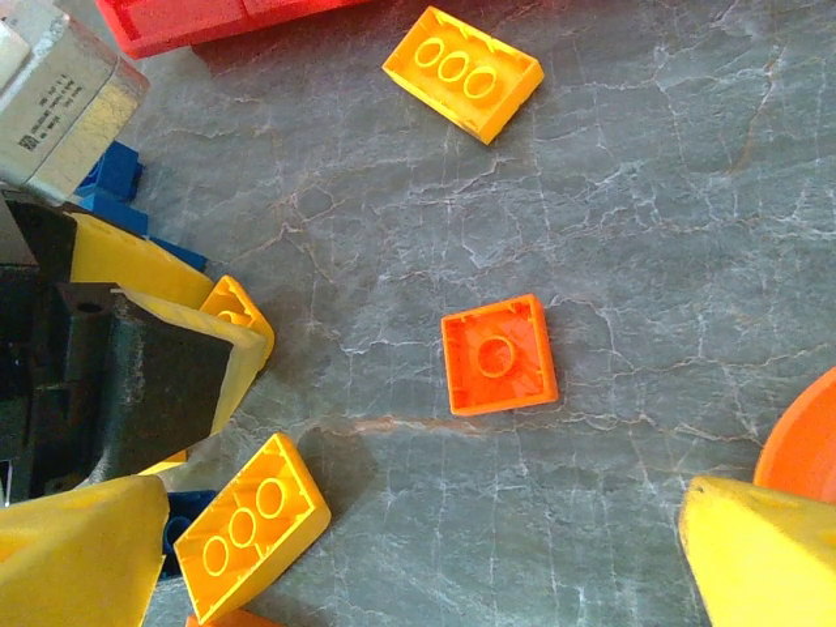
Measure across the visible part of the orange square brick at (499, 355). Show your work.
Actual size ≈ 3.3 cm
Opposite edges: (445, 364), (549, 347)
Size in the image = sqrt((549 - 445)^2 + (364 - 347)^2) = 105 px
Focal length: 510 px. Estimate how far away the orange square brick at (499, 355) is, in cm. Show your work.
Distance from the camera = focal length * actual size / size in the image = 510 * 3.3 / 105 = 16.0 cm
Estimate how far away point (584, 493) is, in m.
0.146
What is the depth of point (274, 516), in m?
0.171
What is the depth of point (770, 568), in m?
0.071
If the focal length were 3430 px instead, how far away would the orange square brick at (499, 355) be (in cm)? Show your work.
Distance from the camera = focal length * actual size / size in the image = 3430 * 3.3 / 105 = 107.8 cm
